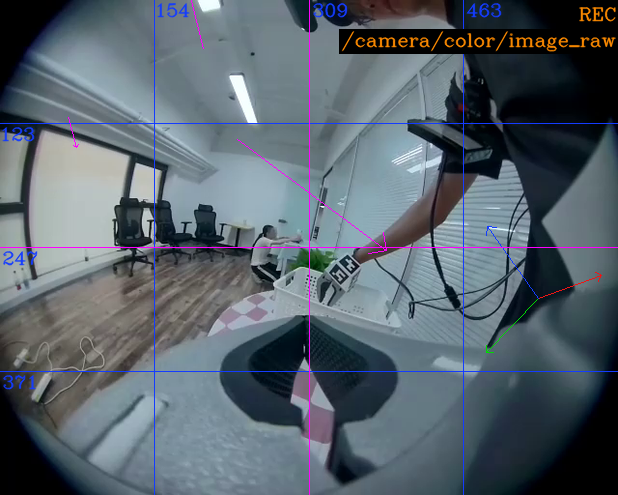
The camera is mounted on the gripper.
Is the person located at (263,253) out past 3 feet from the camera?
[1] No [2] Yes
[2] Yes
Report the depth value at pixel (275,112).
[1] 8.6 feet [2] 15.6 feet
[1] 8.6 feet
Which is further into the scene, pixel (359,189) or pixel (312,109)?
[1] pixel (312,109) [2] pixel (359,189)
[1] pixel (312,109)
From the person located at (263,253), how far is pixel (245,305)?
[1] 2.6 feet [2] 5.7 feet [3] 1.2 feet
[2] 5.7 feet
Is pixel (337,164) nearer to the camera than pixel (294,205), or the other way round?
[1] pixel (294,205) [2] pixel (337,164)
[2] pixel (337,164)
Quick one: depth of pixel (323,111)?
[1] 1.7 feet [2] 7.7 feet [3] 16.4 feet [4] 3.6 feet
[2] 7.7 feet
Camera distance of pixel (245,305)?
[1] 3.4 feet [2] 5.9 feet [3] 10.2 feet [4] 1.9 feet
[4] 1.9 feet
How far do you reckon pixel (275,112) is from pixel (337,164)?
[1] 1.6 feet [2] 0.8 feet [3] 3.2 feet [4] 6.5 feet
[4] 6.5 feet
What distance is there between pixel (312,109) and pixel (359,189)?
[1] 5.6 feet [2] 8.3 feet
[2] 8.3 feet
